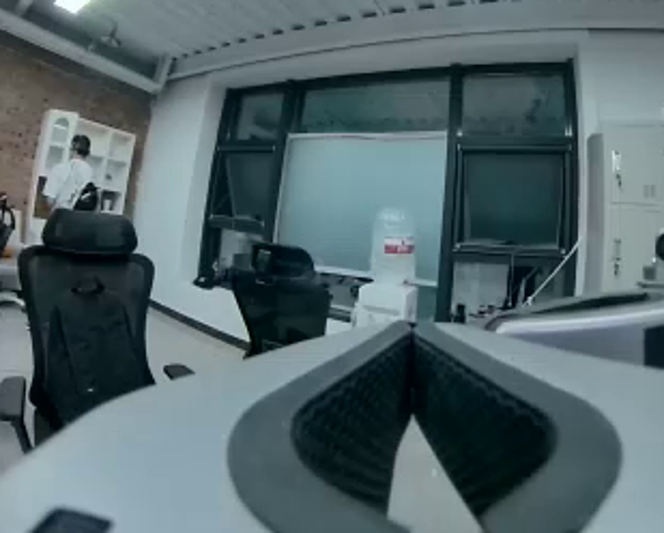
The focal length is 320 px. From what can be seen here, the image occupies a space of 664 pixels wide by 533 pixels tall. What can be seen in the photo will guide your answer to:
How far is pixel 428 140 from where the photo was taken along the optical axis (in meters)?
2.417

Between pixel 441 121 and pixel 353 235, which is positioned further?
pixel 353 235

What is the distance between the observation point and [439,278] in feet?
8.081

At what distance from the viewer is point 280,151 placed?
10.224 feet

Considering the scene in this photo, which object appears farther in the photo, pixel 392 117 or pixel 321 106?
pixel 321 106

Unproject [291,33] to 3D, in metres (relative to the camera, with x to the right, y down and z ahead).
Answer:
(-0.473, -2.108, 2.520)

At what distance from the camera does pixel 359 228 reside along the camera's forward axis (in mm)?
2826

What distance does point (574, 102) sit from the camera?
1.751 m

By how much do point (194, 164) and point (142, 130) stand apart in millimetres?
1232

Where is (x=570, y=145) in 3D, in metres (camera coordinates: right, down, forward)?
(1.699, -0.785, 1.803)

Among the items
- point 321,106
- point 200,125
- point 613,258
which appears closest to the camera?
point 613,258

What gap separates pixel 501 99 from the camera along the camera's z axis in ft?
6.942

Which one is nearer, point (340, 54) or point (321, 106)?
point (340, 54)

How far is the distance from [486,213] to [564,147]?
0.784m

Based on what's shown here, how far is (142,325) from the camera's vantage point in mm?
1338

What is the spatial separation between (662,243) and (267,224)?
10.610ft

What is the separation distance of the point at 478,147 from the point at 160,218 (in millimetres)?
3507

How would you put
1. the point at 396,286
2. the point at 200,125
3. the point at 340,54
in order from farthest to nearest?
the point at 200,125 → the point at 340,54 → the point at 396,286

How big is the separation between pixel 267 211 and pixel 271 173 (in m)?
0.384

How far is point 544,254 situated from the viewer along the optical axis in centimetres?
206.7

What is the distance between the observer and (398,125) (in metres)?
2.606

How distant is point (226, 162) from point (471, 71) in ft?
9.248

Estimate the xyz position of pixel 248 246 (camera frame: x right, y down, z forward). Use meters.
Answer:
(-0.912, -0.201, 3.617)
